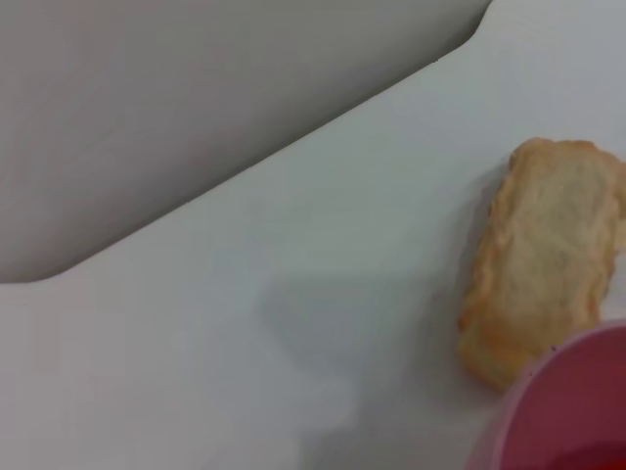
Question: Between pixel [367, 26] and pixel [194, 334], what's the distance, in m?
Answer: Straight line: 0.226m.

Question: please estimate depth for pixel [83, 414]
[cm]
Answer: I'd estimate 31.7cm.

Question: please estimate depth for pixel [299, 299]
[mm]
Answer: The depth is 333mm.

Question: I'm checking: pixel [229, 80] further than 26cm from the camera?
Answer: Yes.

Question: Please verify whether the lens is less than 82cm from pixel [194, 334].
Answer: Yes.

